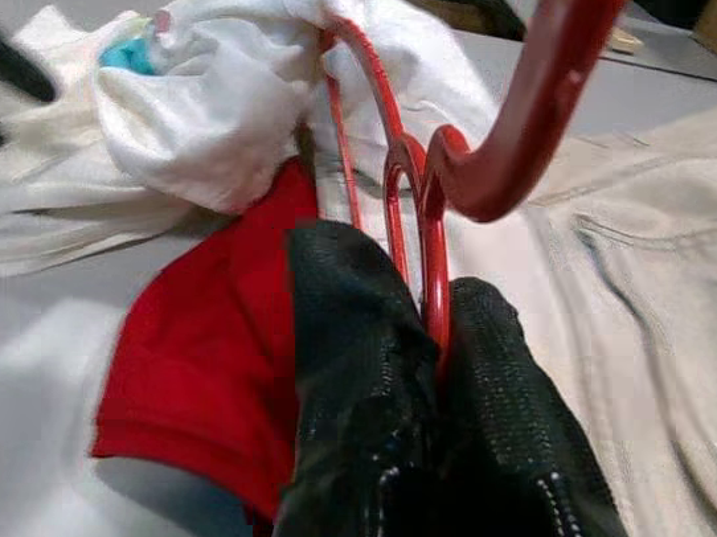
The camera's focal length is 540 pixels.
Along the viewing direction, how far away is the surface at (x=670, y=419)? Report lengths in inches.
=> 7.0
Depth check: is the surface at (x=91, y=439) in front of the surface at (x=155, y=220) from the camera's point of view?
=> Yep.
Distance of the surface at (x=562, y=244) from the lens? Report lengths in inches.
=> 8.7
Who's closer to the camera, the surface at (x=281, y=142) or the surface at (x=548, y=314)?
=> surface at (x=548, y=314)
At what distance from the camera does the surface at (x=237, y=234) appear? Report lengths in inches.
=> 10.4
